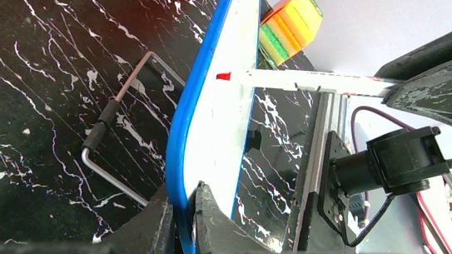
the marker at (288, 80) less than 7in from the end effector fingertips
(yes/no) yes
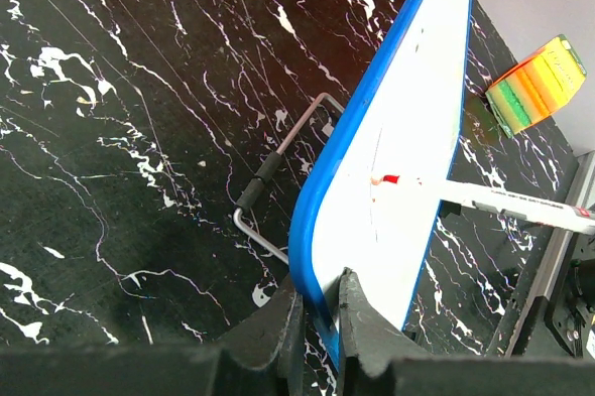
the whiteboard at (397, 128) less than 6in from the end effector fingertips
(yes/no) yes
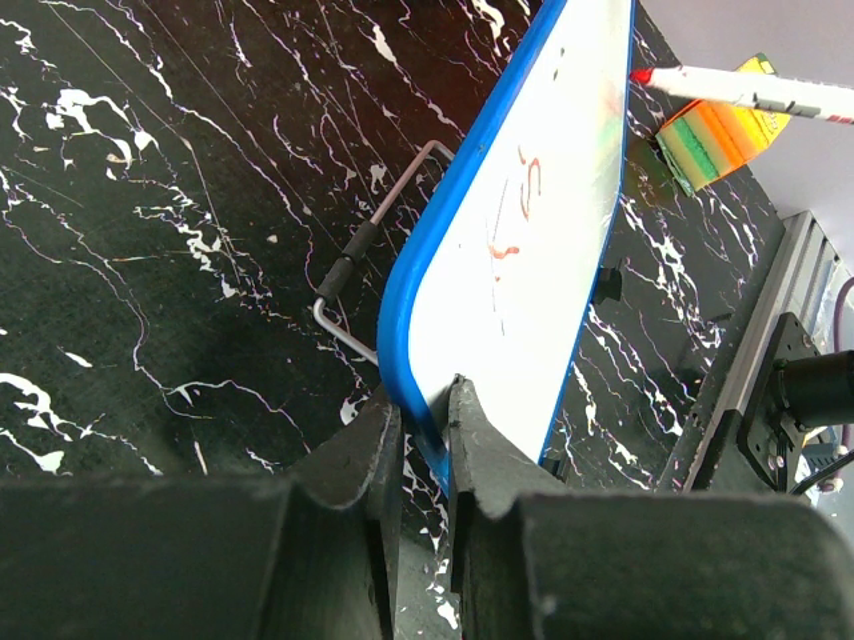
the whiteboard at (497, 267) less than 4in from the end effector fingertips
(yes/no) yes
